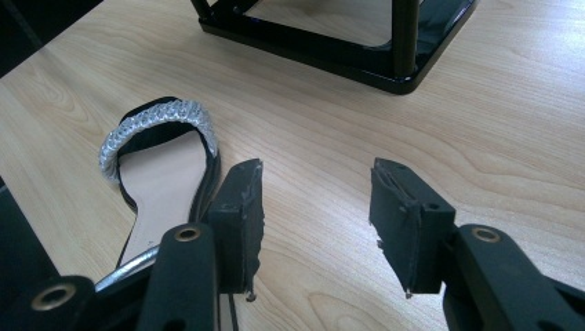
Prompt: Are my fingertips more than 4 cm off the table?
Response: yes

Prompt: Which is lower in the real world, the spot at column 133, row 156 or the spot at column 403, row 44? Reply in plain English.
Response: It's the spot at column 133, row 156.

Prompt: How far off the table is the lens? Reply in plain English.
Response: It's 18.4 cm up.

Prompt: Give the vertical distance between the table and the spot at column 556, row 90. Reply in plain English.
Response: Its height is 0.0 cm.

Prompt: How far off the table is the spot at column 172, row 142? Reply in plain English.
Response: Its height is 1.5 cm.

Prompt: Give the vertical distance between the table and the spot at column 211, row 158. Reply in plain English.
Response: It's 1.5 cm up.

